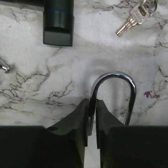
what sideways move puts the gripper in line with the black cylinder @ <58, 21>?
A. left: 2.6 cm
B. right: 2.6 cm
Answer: A
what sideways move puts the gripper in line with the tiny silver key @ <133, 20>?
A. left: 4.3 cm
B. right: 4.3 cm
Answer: B
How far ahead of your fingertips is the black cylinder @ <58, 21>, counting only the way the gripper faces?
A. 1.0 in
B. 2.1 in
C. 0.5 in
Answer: A
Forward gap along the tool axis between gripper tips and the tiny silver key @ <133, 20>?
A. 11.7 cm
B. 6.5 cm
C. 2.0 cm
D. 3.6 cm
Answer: B
